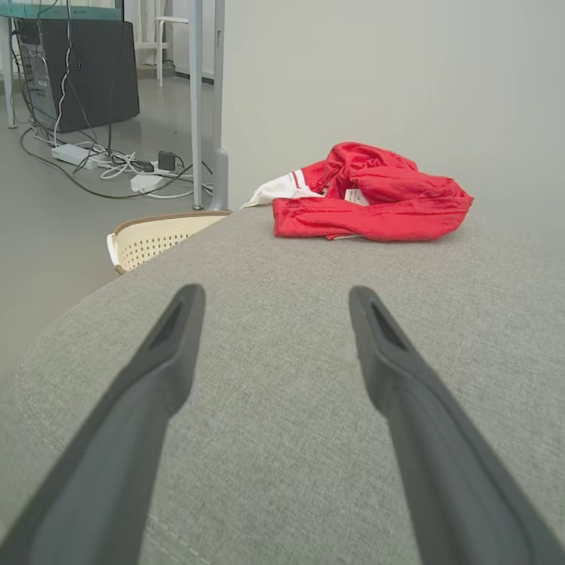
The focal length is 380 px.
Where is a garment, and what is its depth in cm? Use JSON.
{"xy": [373, 205], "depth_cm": 40.0}
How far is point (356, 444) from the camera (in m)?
0.204
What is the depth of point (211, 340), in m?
0.262
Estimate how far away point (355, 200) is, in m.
0.419
